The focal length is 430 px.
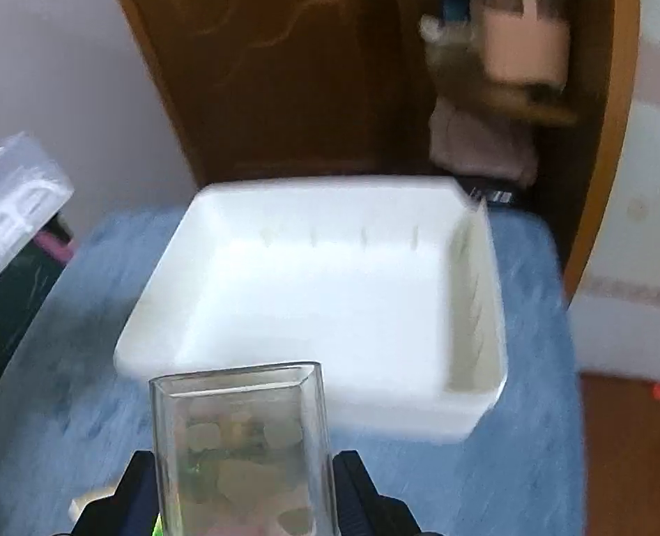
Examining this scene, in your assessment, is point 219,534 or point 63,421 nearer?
point 219,534

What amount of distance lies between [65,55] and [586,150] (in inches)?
49.41

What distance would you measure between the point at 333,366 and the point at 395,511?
0.317 metres

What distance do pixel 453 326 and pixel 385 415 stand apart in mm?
141

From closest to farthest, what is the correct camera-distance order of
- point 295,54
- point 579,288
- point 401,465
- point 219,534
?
point 219,534 < point 401,465 < point 579,288 < point 295,54

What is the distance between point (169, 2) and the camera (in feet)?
3.704

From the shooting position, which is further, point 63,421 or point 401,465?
point 63,421

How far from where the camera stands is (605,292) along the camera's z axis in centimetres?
84.5

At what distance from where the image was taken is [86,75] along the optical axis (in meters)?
1.023

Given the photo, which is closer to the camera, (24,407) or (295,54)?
(24,407)

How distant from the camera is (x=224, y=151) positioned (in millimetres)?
1551

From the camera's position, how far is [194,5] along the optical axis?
1.132 metres

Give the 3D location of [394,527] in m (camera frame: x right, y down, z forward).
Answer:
(0.015, 0.051, 0.075)

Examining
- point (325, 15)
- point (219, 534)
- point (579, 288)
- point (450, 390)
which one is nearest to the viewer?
point (219, 534)

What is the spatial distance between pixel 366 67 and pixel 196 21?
0.547 metres

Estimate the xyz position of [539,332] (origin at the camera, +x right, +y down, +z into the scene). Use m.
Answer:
(0.213, 0.054, 0.394)

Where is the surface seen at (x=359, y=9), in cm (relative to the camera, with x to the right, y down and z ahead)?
(12.1, -75.2, 108.5)

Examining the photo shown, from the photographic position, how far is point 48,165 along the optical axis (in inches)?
4.87

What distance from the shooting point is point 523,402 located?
344 mm

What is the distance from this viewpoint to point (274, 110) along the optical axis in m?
1.392

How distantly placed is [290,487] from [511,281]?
0.400 meters

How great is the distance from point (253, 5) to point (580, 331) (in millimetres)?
1260

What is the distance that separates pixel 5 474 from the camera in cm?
33.0
